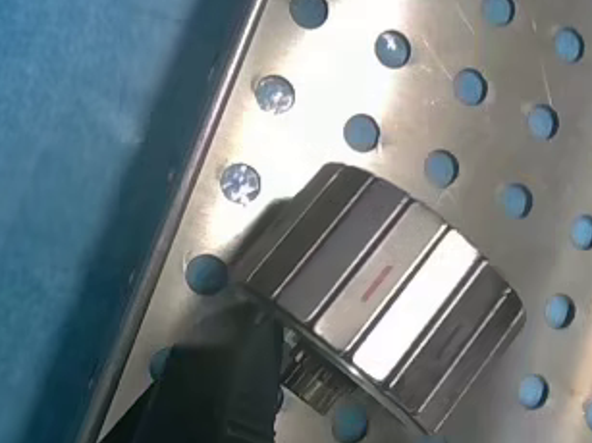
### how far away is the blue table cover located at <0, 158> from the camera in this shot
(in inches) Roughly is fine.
Approximately 5 in

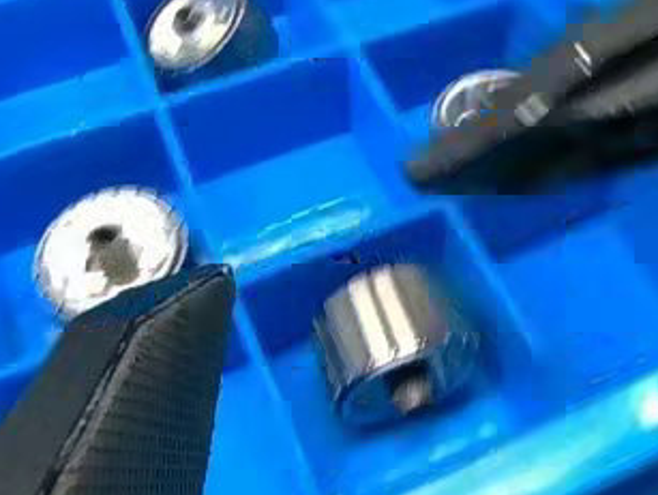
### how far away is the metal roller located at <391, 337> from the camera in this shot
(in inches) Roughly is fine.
Approximately 8 in

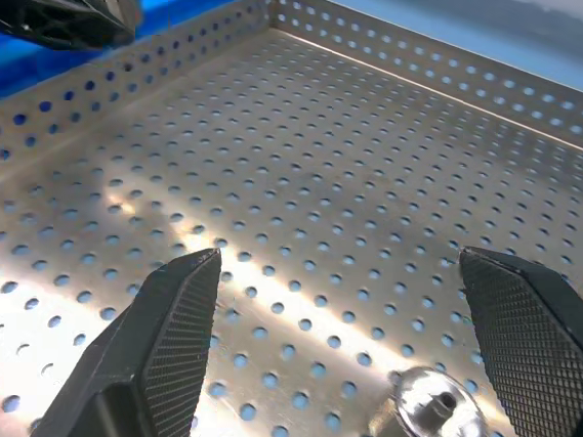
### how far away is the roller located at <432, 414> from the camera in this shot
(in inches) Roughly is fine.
Approximately 6 in

